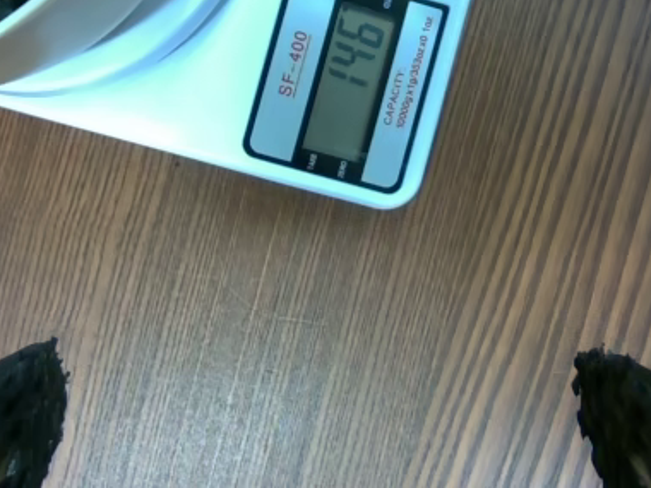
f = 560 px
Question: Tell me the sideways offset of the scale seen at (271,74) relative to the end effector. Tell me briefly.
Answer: 2.1 cm left.

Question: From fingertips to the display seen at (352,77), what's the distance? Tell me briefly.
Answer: It measures 11.6 cm.

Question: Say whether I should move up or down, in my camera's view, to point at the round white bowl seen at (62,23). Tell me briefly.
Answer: Up, toward the round white bowl seen at (62,23).

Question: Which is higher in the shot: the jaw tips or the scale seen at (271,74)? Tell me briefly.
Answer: The scale seen at (271,74) is higher in the shot.

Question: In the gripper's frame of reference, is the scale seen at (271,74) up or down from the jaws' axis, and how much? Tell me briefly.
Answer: That's 2.3 cm up, gripper frame.

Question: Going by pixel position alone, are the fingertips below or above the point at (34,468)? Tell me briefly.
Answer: In the image, the fingertips are above the point at (34,468).

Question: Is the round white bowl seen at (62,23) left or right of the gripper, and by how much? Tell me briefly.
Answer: 5.6 cm left.

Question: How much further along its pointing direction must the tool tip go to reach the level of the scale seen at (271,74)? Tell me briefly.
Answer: Approximately 11.2 cm.

